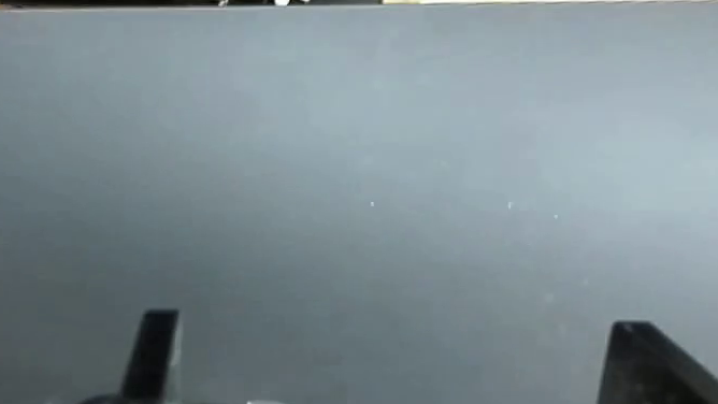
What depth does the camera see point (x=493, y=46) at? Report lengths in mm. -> 548 millimeters.
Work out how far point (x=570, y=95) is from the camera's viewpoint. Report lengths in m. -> 0.568 meters.
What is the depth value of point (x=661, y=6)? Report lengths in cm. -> 59.3 centimeters.
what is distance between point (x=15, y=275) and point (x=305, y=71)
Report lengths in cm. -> 21.8 centimeters.
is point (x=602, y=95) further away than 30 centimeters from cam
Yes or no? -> Yes.
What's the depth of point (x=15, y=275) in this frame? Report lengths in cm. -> 44.3 centimeters.
